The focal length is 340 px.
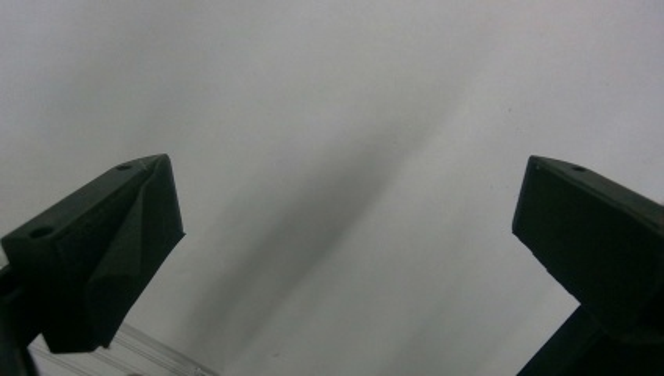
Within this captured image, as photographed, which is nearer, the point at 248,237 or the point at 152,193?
the point at 152,193

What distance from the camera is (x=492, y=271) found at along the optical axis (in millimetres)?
161

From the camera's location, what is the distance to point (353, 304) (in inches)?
6.09

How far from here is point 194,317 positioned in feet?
0.477

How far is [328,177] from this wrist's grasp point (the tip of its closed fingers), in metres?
0.034

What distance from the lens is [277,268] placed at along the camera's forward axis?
5.75 inches

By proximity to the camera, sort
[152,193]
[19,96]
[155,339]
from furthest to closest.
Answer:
[155,339], [19,96], [152,193]

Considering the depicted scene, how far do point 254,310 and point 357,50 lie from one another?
11.7 centimetres

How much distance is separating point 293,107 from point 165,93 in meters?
0.047

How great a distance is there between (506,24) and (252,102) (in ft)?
0.351

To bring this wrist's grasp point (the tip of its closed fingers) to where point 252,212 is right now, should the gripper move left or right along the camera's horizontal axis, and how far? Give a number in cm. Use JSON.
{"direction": "left", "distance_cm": 3.7}

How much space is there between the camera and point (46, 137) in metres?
0.123

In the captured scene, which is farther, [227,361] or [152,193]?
[227,361]

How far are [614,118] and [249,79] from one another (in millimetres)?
161

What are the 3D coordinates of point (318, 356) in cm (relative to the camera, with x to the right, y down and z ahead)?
(-0.6, 7.8, 15.8)

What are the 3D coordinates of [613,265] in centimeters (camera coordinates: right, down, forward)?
(5.4, 1.5, 6.4)

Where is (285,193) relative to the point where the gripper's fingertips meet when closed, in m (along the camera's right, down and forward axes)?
(-0.024, 0.007, 0.032)

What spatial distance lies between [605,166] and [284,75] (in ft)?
0.498

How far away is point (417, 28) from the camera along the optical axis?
0.435 feet

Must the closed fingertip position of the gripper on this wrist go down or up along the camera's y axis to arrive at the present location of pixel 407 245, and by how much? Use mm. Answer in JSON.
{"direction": "down", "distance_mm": 30}

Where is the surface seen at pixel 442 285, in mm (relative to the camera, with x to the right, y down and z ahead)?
(52, 46, 159)

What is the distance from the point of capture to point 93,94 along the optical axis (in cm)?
12.2

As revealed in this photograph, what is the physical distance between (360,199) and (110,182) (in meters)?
0.096

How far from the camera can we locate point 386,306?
15.7 cm

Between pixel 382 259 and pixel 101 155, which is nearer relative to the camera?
pixel 101 155

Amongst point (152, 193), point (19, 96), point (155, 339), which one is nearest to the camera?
point (152, 193)

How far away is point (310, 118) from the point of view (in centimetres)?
13.4
